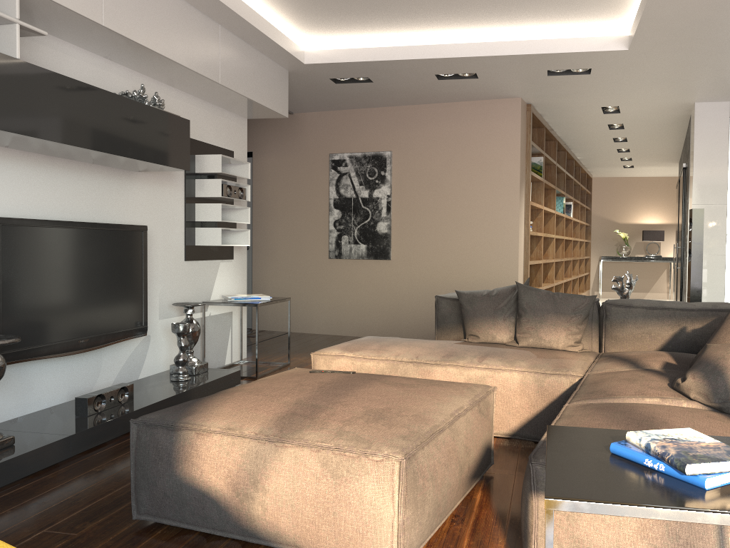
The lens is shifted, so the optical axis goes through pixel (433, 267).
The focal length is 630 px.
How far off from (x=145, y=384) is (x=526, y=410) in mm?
2418

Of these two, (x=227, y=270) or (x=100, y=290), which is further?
(x=227, y=270)

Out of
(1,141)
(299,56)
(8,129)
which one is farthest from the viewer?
(299,56)

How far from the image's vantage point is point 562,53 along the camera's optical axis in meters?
4.84

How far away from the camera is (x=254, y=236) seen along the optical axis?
7369mm

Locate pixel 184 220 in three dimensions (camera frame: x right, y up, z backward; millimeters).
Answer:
(-1817, 342, -4579)

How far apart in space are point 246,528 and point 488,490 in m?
1.00

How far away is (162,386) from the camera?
3900 mm

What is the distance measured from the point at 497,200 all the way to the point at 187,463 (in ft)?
15.4

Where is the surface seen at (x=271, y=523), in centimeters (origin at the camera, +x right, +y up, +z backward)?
(-51, -80, -198)

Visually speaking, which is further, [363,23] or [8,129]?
[363,23]

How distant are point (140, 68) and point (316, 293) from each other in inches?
139

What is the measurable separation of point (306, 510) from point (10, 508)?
127 cm

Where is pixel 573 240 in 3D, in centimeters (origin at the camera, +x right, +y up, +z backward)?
(226, 45, -1016)

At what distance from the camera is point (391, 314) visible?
6.79 m

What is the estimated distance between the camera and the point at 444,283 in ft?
21.6

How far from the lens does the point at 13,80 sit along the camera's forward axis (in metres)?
2.66

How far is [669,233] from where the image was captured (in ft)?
41.9

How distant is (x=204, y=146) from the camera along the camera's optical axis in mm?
4796

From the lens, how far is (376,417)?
2124 millimetres

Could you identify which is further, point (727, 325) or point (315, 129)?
point (315, 129)

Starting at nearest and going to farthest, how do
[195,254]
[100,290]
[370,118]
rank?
[100,290] → [195,254] → [370,118]

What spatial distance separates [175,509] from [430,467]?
89cm
